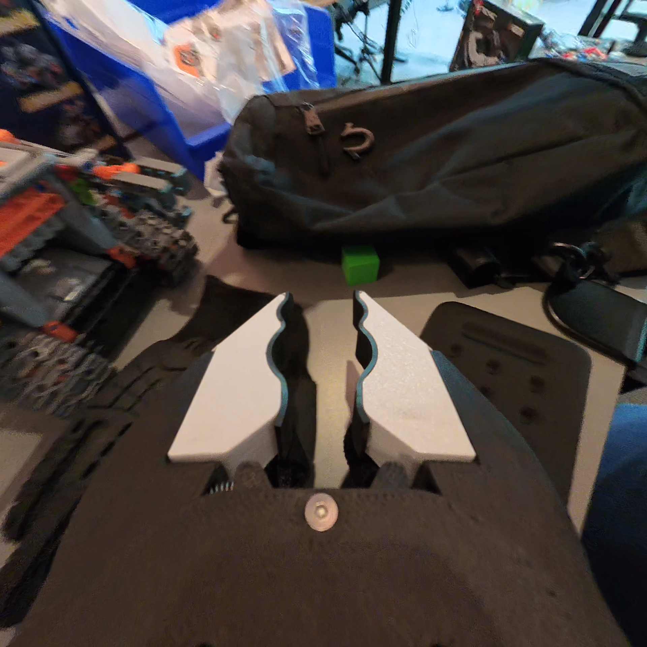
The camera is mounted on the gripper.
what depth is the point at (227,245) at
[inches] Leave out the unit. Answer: 10.4
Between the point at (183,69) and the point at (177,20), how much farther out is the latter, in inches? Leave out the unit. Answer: 4.3
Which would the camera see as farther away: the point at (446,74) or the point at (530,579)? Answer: point at (446,74)
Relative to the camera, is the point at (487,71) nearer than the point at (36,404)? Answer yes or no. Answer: no
